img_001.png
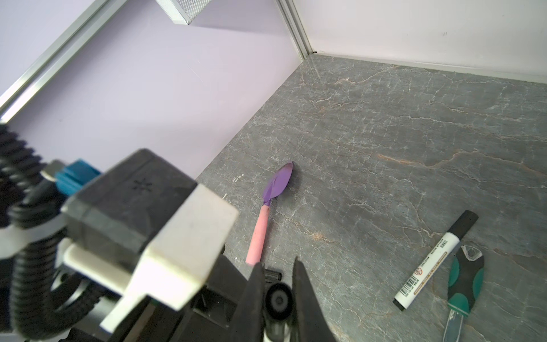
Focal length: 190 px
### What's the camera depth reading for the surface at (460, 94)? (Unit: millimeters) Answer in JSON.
{"estimate_mm": 304}

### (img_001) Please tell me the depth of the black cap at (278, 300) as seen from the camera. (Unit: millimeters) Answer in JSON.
{"estimate_mm": 77}

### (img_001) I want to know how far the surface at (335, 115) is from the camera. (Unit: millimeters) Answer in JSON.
{"estimate_mm": 420}

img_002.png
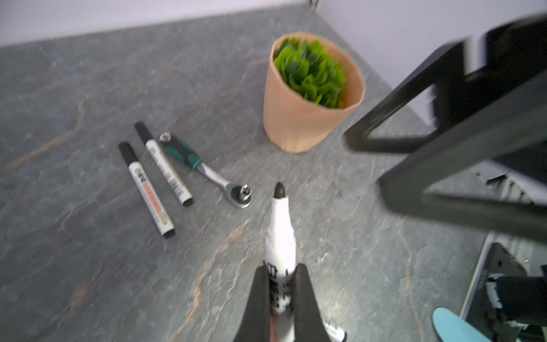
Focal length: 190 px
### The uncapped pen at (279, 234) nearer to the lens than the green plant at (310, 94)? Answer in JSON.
{"estimate": true}

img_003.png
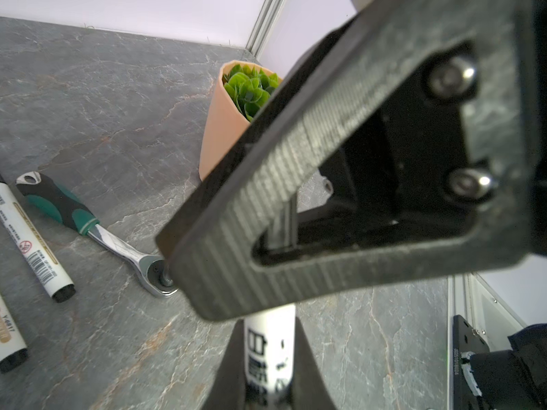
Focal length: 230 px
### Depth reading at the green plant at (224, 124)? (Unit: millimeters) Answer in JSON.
{"estimate_mm": 211}

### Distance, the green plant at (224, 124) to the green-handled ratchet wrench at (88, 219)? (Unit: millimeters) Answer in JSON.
{"estimate_mm": 140}

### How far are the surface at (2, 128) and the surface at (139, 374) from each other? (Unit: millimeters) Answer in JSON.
{"estimate_mm": 243}

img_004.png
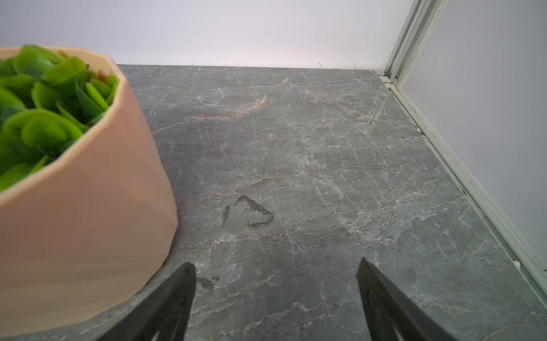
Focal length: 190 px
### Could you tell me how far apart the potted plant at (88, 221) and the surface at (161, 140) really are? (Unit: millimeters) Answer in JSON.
{"estimate_mm": 183}

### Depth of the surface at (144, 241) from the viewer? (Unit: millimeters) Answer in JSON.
{"estimate_mm": 121}

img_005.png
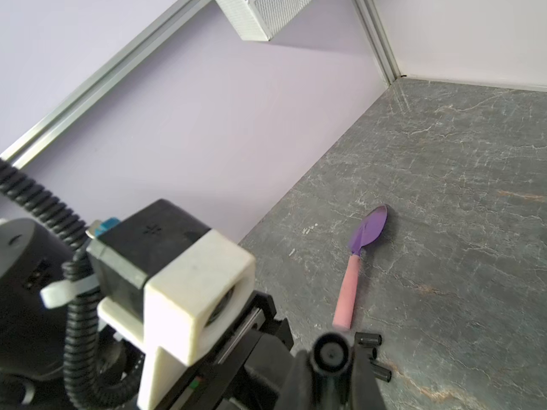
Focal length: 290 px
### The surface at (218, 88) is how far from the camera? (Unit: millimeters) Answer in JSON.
{"estimate_mm": 602}

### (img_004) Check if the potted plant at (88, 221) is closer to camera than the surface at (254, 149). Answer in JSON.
{"estimate": true}

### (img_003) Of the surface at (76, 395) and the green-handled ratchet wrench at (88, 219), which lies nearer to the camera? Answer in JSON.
{"estimate": "surface at (76, 395)"}

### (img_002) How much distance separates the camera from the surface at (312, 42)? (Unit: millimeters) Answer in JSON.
{"estimate_mm": 267}

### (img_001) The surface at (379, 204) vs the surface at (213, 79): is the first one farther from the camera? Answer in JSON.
{"estimate": false}

